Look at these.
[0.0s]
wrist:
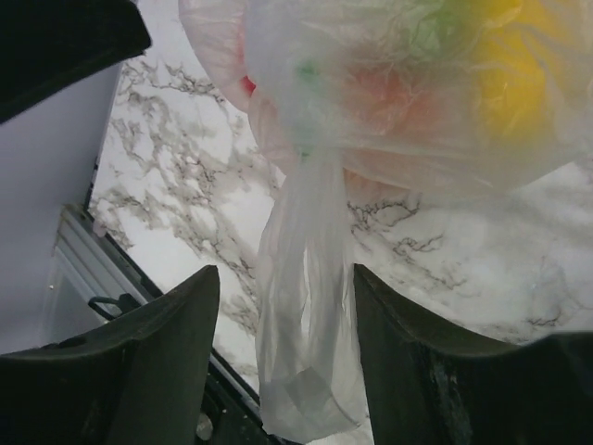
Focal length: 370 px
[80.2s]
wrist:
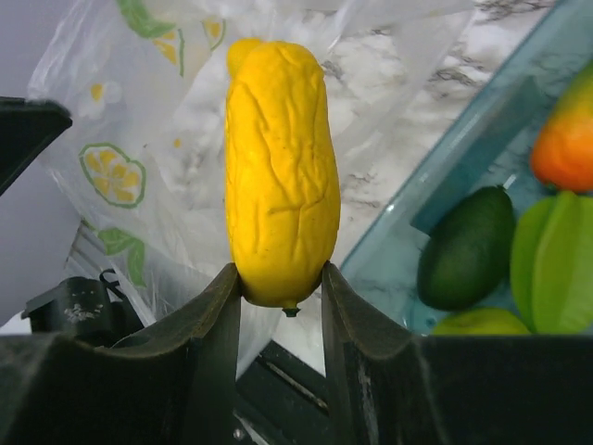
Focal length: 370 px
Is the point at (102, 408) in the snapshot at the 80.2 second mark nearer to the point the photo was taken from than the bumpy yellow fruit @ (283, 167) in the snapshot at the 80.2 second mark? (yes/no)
yes

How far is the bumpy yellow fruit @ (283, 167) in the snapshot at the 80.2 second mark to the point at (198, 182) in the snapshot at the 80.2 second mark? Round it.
about 15in

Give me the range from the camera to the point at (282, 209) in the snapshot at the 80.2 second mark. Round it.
about 5in

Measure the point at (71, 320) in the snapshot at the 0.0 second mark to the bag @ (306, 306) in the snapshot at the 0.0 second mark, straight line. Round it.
about 21in

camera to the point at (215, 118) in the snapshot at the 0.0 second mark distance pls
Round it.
about 14in

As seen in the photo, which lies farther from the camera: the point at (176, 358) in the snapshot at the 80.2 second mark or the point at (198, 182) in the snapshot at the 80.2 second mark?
the point at (198, 182) in the snapshot at the 80.2 second mark

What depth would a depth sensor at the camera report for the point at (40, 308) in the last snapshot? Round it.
about 15in

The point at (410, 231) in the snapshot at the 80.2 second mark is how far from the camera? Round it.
about 13in

